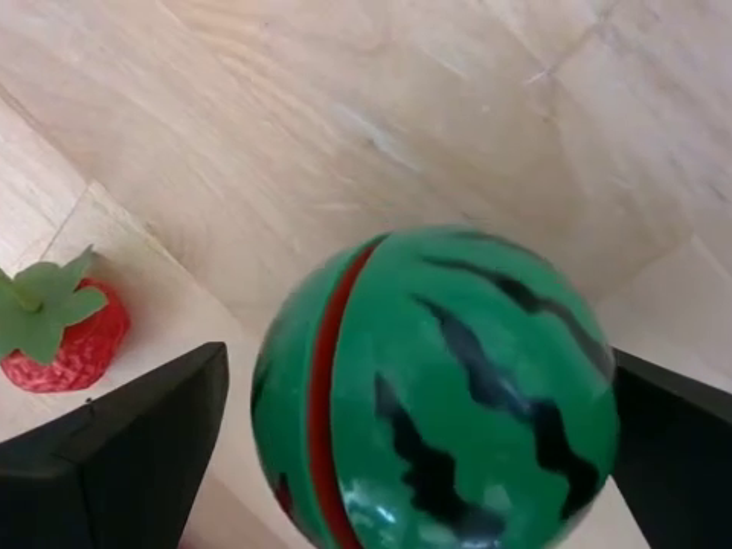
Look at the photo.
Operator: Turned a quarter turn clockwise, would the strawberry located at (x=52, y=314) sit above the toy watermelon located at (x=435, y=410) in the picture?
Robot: yes
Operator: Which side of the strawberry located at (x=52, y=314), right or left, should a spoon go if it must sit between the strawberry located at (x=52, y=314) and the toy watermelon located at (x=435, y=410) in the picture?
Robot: right
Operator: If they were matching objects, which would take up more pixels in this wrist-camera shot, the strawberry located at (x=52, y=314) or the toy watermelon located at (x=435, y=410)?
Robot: the toy watermelon
